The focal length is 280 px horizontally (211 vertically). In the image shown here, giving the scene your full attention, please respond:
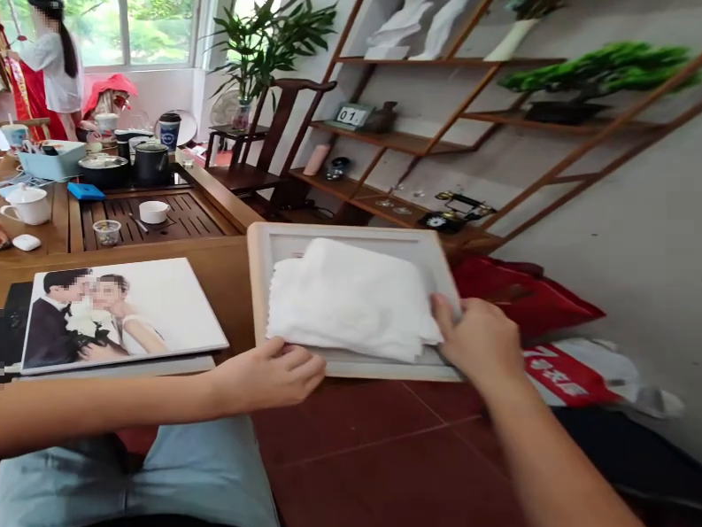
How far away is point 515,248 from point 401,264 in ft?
5.051

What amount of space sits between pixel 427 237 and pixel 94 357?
1.719ft

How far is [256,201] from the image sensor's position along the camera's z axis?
7.380 feet

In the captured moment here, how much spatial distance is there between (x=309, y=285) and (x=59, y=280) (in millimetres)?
352

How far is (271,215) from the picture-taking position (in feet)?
7.073

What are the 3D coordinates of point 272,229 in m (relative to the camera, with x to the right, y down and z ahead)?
(-0.084, -0.063, 0.433)

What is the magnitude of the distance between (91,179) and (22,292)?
735 millimetres

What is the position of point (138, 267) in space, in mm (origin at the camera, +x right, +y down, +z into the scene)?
(-279, 9, 379)

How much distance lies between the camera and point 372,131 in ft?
5.668

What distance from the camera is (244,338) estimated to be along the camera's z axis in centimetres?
42.5

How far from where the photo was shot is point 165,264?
0.408m

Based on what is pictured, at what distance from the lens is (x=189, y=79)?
269.9 cm

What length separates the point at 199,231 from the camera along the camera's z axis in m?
0.711

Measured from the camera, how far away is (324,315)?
38.6 centimetres

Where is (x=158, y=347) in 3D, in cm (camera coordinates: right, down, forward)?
(-18.8, 13.8, 29.7)

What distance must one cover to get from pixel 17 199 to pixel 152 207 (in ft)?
1.112

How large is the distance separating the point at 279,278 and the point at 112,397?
26.4 cm

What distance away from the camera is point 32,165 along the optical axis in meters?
0.554
